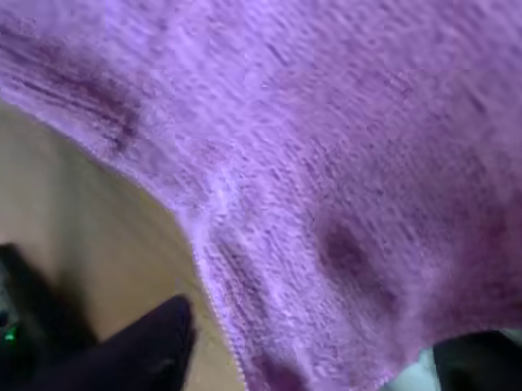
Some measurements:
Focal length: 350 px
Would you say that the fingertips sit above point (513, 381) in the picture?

yes

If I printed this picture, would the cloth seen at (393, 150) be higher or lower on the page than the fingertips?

higher

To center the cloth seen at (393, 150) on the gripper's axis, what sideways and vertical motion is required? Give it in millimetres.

right: 23; up: 42

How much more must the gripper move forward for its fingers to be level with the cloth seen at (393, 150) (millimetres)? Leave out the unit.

22

